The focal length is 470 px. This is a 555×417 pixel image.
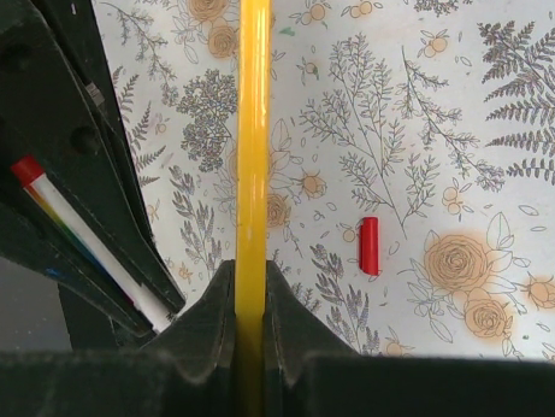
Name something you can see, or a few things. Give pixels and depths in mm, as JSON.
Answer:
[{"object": "red cap", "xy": [368, 246], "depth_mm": 346}]

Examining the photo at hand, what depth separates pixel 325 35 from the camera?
36.3 centimetres

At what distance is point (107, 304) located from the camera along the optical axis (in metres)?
0.163

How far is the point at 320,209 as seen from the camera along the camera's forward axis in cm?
36.5

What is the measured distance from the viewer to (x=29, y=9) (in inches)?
4.10

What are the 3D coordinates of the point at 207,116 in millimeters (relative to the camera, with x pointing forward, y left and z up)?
(397, 59, 78)

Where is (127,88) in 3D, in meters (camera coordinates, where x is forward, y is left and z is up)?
(0.425, 0.137, 0.109)

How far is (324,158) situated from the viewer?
36.4cm

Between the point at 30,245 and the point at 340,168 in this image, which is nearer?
the point at 30,245

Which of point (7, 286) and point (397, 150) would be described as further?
point (7, 286)

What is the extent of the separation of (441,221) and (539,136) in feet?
0.271

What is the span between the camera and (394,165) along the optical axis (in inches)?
13.65

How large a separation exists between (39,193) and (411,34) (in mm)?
285

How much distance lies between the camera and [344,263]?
359 mm

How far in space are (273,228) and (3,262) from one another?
306 mm

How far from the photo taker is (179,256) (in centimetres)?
40.7

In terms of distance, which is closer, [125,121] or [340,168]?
[340,168]

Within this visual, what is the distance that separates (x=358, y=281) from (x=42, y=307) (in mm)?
317
